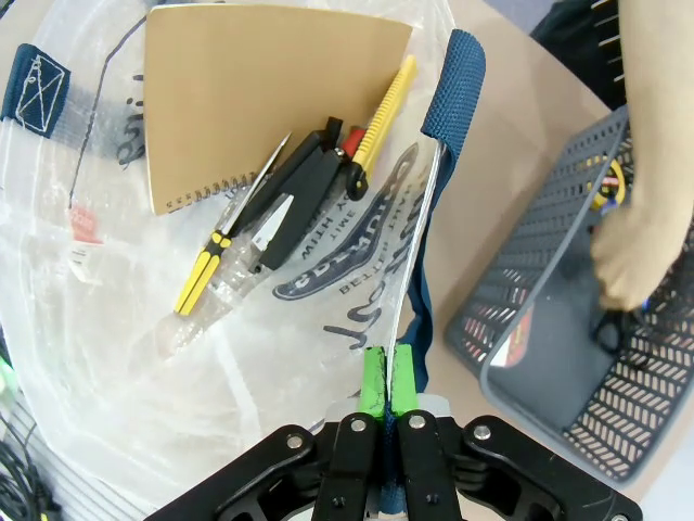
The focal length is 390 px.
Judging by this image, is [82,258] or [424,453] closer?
[424,453]

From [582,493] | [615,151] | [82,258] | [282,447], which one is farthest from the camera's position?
[82,258]

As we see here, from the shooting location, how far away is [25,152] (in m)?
0.330

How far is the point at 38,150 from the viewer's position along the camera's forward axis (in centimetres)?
33.2

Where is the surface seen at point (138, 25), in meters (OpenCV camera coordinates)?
(-0.234, -0.271, 0.337)

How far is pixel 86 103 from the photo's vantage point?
0.336m

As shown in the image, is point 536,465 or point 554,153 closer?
point 536,465

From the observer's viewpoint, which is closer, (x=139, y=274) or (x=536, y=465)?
(x=536, y=465)

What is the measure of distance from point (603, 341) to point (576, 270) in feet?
0.310

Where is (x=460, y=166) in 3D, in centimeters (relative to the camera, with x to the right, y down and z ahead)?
(11.1, -10.0, 36.9)

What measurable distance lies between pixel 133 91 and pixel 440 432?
416 millimetres

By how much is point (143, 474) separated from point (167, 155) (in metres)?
0.344

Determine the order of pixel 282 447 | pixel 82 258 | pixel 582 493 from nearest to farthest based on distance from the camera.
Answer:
pixel 582 493, pixel 282 447, pixel 82 258

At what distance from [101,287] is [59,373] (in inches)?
4.77

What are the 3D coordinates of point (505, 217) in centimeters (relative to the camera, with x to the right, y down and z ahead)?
(16.0, -5.1, 37.6)

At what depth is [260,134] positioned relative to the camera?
277 millimetres

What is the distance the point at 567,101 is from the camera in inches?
14.72

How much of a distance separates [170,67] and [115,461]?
40.3 cm

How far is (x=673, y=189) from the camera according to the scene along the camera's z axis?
0.733 feet

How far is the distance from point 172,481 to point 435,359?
312mm

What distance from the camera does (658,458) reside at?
0.411 m

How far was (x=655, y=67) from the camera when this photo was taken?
20.7 centimetres

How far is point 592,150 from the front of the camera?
0.299 metres
